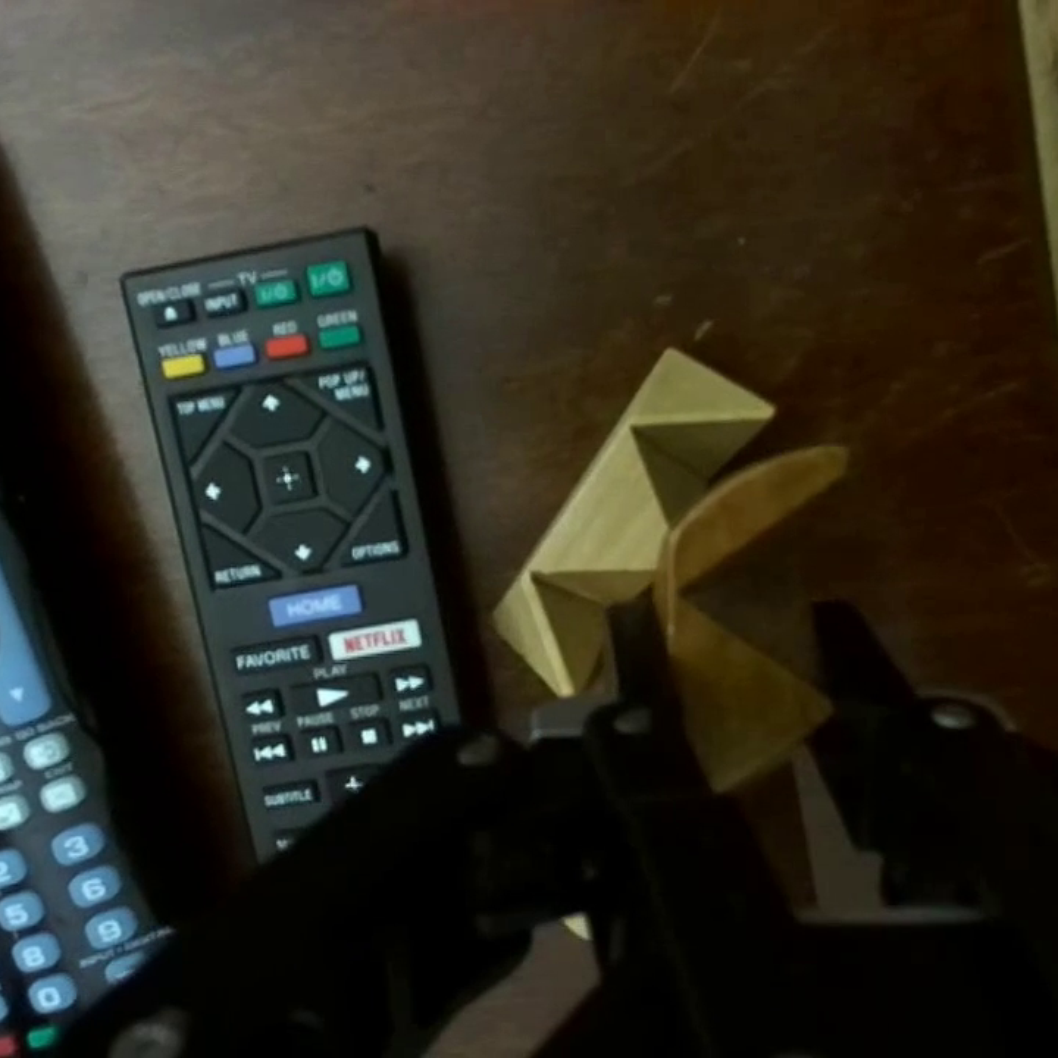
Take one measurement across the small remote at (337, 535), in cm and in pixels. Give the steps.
Actual size ≈ 4.3 cm
Endpoints: (189, 568), (423, 517)
Apparent size = √((423 − 189)² + (568 − 517)²) = 239 px
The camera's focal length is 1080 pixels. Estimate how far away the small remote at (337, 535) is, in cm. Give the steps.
Depth = focal length × actual size ÷ apparent size = 1080 × 4.3 ÷ 239 = 19.4 cm
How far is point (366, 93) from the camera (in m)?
0.20
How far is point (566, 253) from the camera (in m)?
0.20
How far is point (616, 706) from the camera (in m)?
0.13
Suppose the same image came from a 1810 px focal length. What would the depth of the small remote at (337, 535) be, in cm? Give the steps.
Depth = focal length × actual size ÷ apparent size = 1810 × 4.3 ÷ 239 = 32.6 cm
